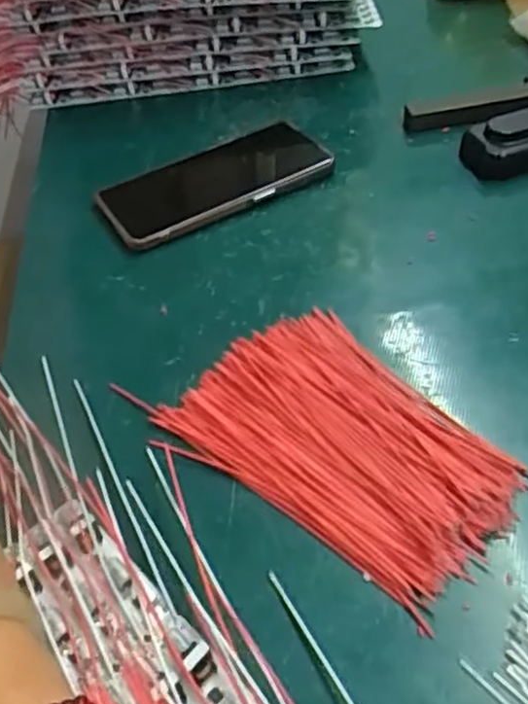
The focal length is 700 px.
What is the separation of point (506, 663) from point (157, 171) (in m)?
0.382

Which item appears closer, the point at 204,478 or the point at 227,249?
the point at 204,478

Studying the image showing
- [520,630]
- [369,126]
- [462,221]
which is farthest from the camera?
[369,126]

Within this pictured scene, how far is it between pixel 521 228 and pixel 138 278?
0.245m

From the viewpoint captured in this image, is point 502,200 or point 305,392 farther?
point 502,200

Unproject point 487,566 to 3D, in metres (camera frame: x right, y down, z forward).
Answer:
(0.091, 0.087, 0.294)

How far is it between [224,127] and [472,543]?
386mm

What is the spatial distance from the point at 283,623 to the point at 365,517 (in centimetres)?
5.4

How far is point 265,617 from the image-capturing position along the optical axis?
29.1cm

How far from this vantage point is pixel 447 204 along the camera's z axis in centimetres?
47.1

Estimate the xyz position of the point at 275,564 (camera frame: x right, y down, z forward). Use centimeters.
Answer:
(0.5, 8.9, 30.2)

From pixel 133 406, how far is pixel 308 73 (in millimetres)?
386

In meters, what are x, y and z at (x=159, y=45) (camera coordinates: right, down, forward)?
(-0.091, -0.267, 0.591)

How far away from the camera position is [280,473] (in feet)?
1.069

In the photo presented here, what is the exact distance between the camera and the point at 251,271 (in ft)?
1.423

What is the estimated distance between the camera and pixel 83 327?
0.416m

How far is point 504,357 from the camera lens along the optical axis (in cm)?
36.9

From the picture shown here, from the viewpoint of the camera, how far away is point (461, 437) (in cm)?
32.7

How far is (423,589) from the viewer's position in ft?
0.941

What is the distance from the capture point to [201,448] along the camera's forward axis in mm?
340

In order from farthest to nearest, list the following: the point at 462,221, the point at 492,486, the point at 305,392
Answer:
the point at 462,221 > the point at 305,392 > the point at 492,486

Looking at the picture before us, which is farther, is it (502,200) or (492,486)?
(502,200)

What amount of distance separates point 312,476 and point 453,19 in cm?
56.9
